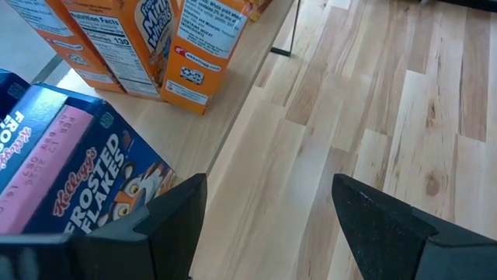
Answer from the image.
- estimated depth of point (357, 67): 45.4 cm
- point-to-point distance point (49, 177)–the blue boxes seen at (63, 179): 0.5 cm
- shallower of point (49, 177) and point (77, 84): point (49, 177)
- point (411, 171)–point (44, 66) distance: 205.8 cm
